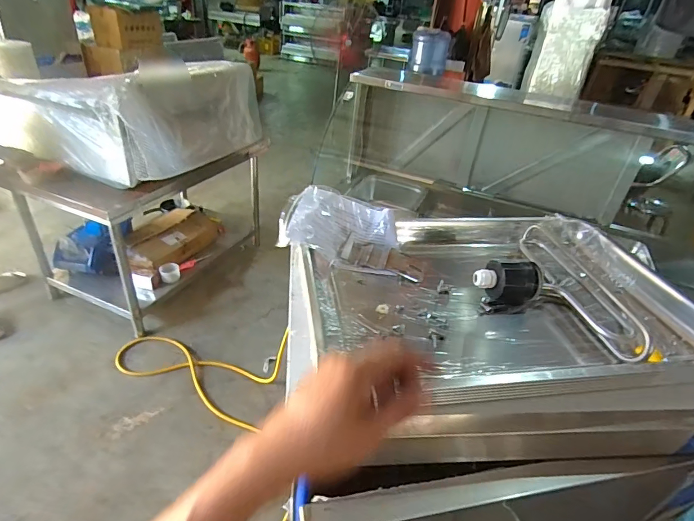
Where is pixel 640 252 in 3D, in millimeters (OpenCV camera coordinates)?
(1269, -36, 1796)

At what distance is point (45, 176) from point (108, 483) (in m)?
1.407

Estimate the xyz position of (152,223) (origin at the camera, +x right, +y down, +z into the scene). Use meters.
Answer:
(-1.220, -0.232, 2.572)

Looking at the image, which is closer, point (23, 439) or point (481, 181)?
point (23, 439)

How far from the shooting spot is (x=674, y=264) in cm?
159.3

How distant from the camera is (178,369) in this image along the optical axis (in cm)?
188.5

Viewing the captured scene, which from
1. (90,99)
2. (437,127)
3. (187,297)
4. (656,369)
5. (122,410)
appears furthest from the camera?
(187,297)

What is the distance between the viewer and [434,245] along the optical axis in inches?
32.24

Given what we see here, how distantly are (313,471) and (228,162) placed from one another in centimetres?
235.8

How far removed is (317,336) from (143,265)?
204.0 centimetres

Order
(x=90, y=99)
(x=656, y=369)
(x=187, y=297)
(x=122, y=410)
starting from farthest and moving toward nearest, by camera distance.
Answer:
(x=187, y=297), (x=122, y=410), (x=90, y=99), (x=656, y=369)

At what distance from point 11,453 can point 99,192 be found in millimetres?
1093

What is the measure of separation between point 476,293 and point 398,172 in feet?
5.261

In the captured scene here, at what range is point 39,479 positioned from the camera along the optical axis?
156.0 cm

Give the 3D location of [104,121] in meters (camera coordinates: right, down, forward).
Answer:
(-0.957, -0.548, 1.624)

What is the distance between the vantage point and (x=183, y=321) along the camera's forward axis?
2176 millimetres

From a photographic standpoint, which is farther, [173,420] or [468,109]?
[468,109]

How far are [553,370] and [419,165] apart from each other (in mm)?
1749

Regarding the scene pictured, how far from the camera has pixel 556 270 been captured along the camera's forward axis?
745 mm

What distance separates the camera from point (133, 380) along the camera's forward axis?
6.086 feet

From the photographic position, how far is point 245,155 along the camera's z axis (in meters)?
2.505

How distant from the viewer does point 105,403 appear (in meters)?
1.766

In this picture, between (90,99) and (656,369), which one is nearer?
(656,369)
